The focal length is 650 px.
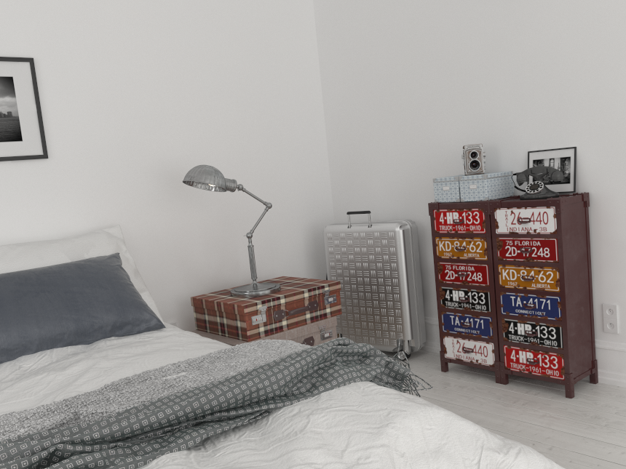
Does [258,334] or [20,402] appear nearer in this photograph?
[20,402]

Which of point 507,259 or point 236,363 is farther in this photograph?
point 507,259

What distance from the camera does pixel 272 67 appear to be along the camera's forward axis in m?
4.12

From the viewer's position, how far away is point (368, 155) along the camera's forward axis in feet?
13.6

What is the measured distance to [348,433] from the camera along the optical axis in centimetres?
157

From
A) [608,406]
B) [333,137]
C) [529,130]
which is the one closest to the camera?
[608,406]

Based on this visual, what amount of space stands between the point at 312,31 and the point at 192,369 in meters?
2.89

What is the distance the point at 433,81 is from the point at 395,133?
0.41 metres

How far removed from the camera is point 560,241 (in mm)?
2920

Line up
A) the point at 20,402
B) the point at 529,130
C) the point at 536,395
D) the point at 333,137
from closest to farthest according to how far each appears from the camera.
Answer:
1. the point at 20,402
2. the point at 536,395
3. the point at 529,130
4. the point at 333,137

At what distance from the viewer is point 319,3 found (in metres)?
4.29

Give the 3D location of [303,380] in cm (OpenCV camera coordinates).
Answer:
(-3, 42, 184)

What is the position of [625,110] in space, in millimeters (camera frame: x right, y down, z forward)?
(1398, -553, 2905)

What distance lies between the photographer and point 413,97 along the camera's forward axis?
3.80 m

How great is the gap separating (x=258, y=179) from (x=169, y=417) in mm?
2584

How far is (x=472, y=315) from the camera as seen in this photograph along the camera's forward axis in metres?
3.35

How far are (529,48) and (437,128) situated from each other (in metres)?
0.68

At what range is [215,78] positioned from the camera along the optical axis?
12.6ft

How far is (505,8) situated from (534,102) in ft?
1.66

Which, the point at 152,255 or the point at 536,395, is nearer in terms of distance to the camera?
the point at 536,395

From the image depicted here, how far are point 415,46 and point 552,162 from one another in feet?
3.55

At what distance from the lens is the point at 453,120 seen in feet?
11.9

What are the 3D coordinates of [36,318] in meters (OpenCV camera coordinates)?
(-1.09, 0.33, 2.53)
